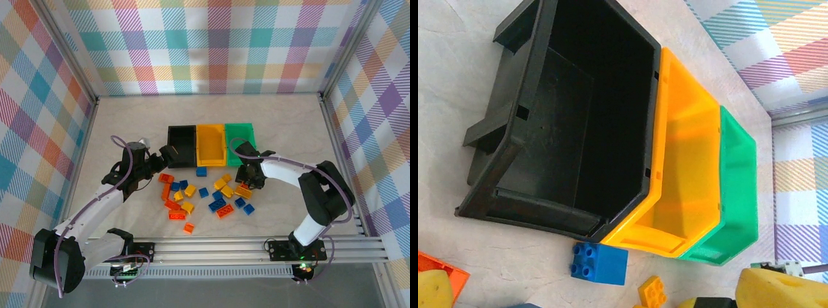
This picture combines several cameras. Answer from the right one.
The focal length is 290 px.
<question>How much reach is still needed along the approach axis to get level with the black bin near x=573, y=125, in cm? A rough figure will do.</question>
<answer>20 centimeters</answer>
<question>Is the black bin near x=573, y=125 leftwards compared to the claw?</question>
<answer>yes</answer>
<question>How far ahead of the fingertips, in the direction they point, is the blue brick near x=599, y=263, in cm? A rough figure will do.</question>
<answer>12 centimeters</answer>
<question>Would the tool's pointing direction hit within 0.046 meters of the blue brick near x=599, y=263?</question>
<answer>no</answer>
